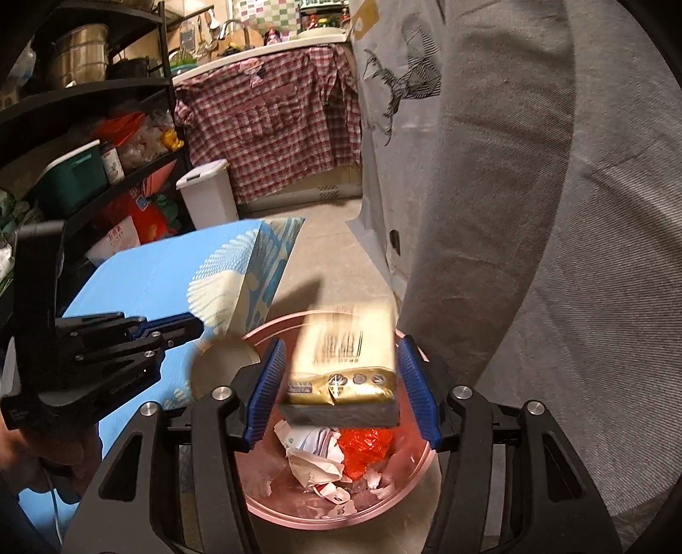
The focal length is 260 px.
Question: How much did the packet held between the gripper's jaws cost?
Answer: The photo can't tell us what the packet cost.

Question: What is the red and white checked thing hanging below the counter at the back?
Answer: A plaid cloth curtain

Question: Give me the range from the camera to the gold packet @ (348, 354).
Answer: It's 4.4 inches away.

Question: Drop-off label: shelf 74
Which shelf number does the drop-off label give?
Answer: Shelf 74

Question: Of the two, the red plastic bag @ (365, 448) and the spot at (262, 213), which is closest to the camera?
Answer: That would be the red plastic bag @ (365, 448).

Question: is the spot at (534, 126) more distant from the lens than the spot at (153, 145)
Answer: nope

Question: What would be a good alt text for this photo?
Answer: A gripper with blue-padded jaws holds a gold packet over a pink bin with rubbish in it.

